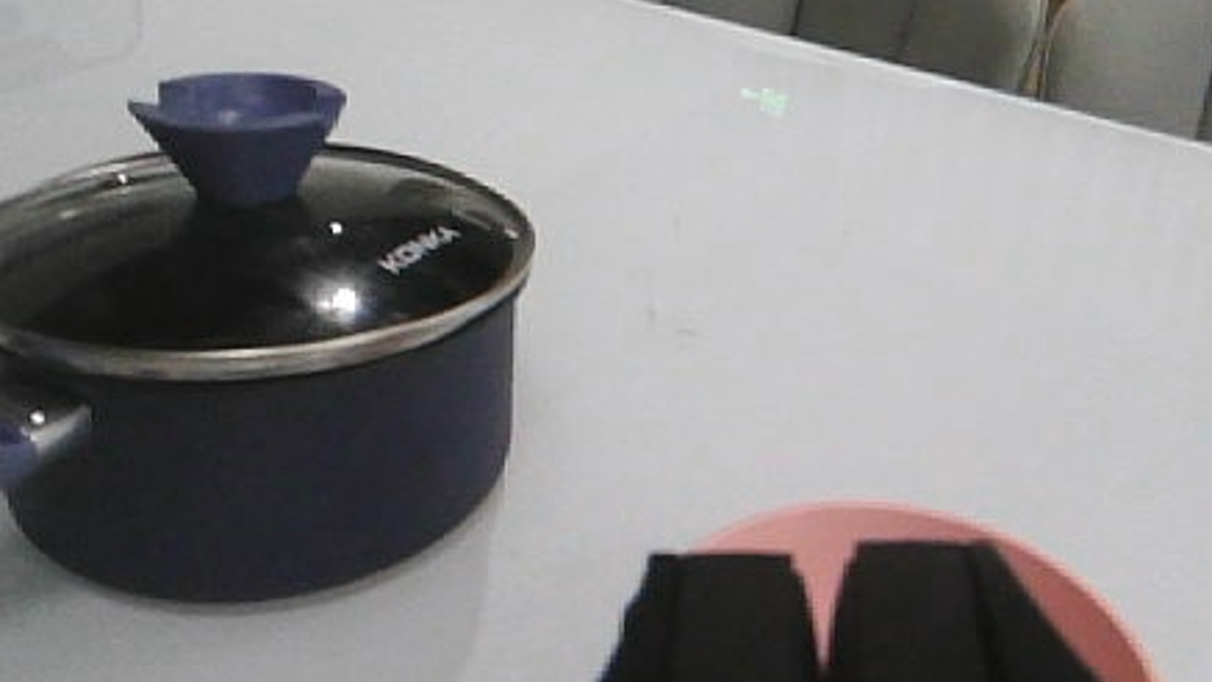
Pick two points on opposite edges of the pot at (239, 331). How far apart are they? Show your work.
Actual size: about 16.2 cm
Edge pixels: (190, 600), (251, 77)
Size in pixels = sqrt((251 - 190)^2 + (600 - 77)^2) = 527 px
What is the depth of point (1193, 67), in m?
1.102
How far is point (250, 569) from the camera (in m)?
0.407
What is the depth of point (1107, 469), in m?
0.536
